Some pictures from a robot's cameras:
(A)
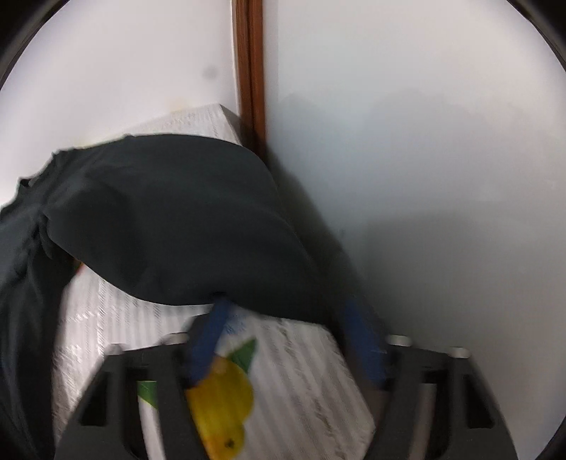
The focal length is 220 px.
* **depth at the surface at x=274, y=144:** 0.353 m.
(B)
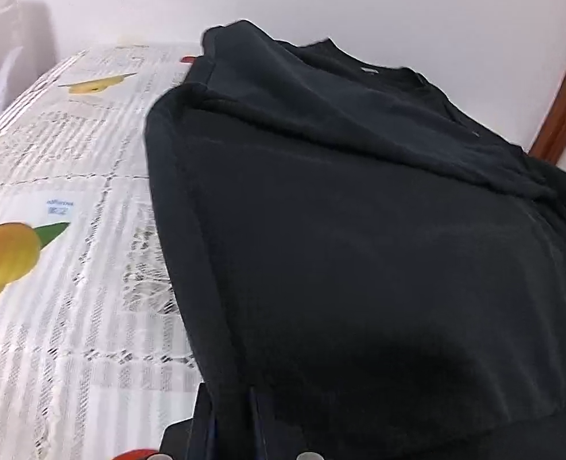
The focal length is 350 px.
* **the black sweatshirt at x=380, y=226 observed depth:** 0.207 m.
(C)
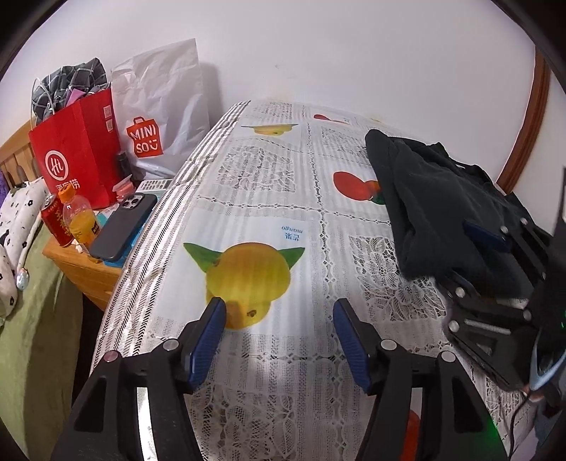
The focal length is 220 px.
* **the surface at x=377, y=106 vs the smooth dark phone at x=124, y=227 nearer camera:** The smooth dark phone at x=124, y=227.
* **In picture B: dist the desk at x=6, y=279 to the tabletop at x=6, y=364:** 0.048 m.
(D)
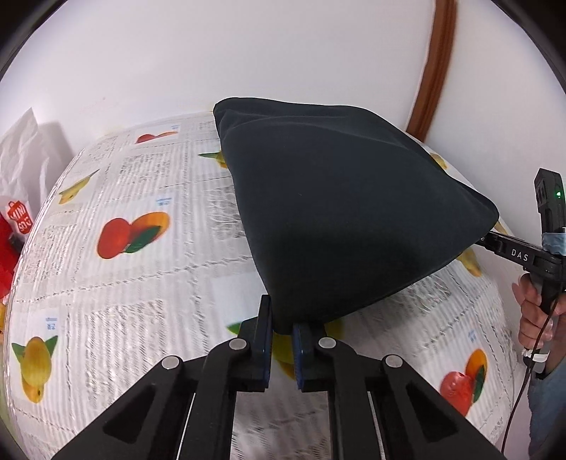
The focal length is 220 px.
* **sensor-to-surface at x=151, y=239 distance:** 0.170 m.
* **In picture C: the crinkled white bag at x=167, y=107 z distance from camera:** 0.329 m.
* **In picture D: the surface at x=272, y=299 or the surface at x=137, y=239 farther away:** The surface at x=137, y=239.
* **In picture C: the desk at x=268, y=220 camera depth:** 0.172 m.
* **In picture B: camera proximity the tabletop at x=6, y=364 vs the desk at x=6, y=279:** The tabletop.
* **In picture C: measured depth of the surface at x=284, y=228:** 0.168 m.
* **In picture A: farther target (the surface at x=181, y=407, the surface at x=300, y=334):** The surface at x=300, y=334.
